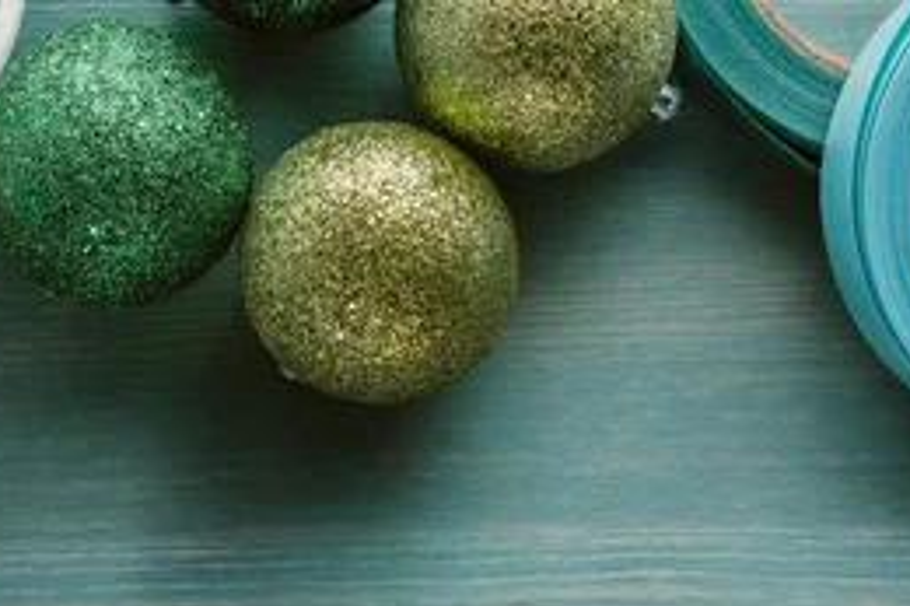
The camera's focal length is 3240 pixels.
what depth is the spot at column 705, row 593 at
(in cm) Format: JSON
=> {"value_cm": 74}
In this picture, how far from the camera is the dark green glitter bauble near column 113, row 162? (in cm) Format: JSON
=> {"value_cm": 67}
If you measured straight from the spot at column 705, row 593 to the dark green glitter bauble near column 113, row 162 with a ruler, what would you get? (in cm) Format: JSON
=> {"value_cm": 17}
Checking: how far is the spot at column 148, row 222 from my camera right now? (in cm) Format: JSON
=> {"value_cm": 68}
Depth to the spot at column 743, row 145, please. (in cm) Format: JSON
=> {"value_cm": 74}
